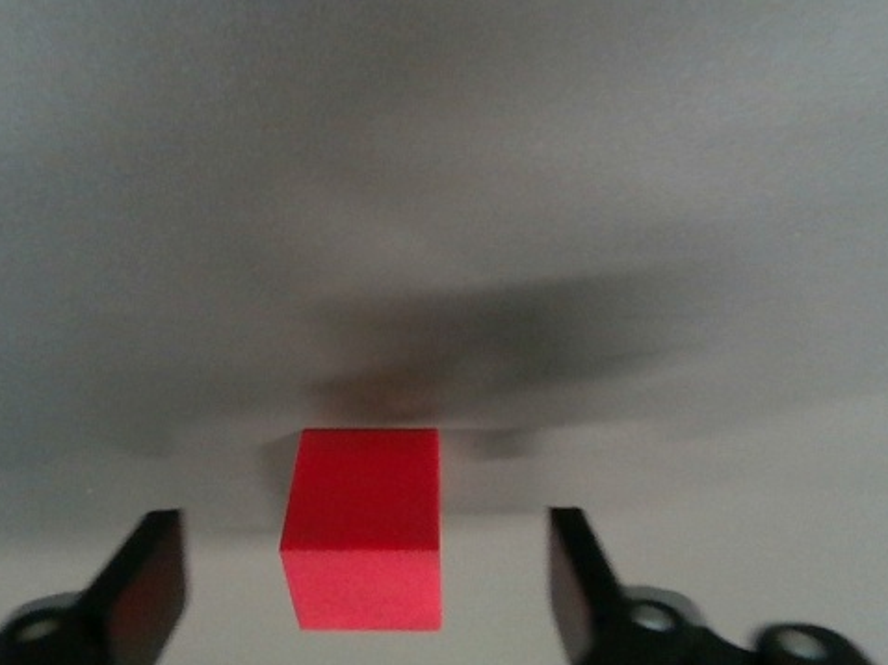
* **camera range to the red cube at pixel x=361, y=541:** 16.0 centimetres
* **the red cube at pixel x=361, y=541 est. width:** 3.5 centimetres
